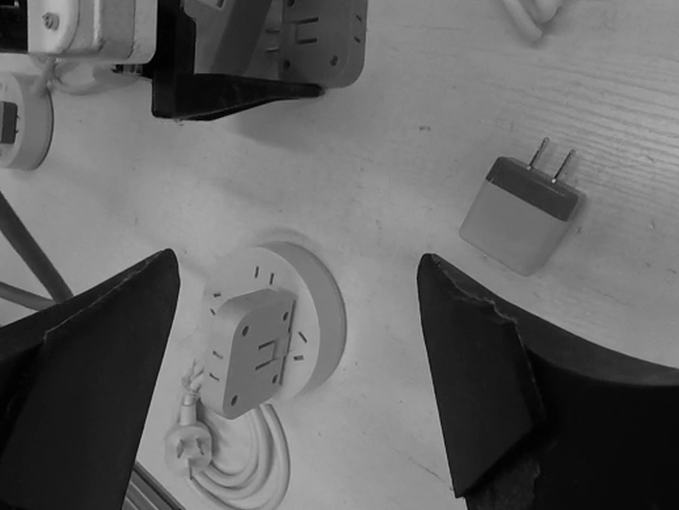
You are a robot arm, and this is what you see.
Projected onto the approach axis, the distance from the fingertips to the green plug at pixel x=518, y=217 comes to 2.6 inches.
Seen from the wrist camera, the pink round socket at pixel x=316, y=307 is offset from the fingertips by 0.2 inches to the right.
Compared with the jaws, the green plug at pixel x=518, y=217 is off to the right.
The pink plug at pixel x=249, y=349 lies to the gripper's left.
